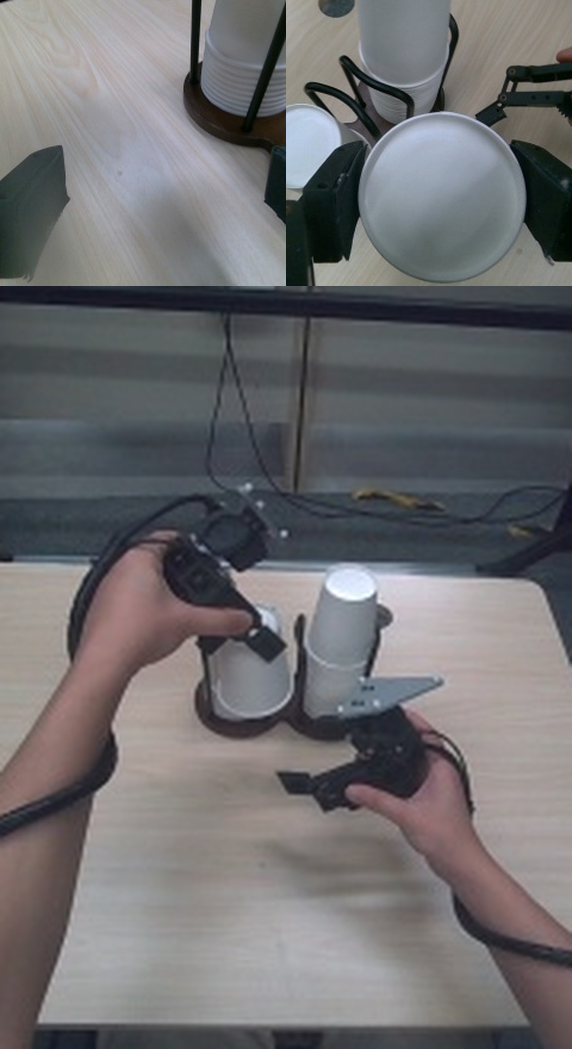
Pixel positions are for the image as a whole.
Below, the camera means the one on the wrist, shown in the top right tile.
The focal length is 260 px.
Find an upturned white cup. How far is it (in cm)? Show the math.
Pixel: (442, 193)
Opposite edges: (359, 197), (526, 197)
Apparent size = 526 - 359 = 167 px
Physical size ~ 5.4 cm
Distance = focal length * physical size / apparent size = 260 * 5.4 / 167 = 8.4 cm
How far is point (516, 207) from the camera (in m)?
0.08
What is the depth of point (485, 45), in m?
0.34
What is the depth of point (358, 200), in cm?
8.9
